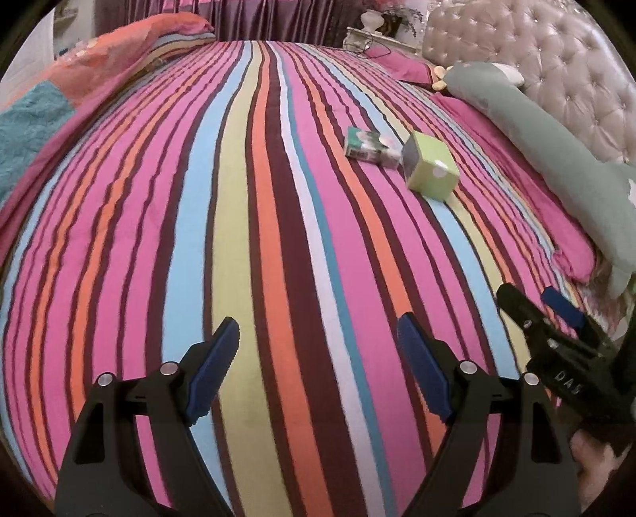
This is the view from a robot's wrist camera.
Can you tell me whether the point at 201,313 or the point at 461,333 is closer to the camera? Answer: the point at 201,313
Can you tell me whether the point at 491,112 or the point at 324,161 is closer to the camera? Answer: the point at 324,161
Can you tell me whether the point at 242,155 or the point at 454,127 is closer to the camera? Answer: the point at 242,155
does the camera sit more than 0.069 metres from the point at 250,407 Answer: yep
So how far is the point at 454,127 from the point at 250,407? Answer: approximately 0.691 metres
Work out how far the point at 491,112 is from the point at 461,333. Answer: approximately 0.588 metres
